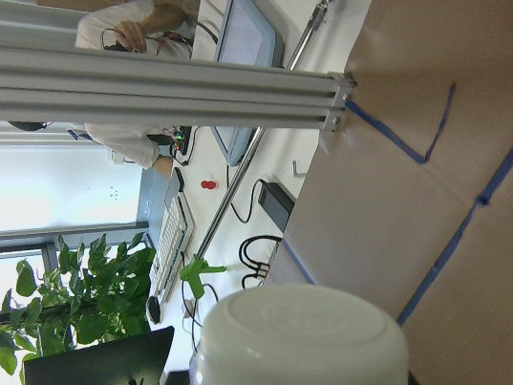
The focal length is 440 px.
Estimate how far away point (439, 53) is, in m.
0.429
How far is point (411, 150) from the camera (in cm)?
47.0
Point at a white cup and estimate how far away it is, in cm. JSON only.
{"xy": [300, 367], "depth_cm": 11.0}
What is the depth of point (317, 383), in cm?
11.0
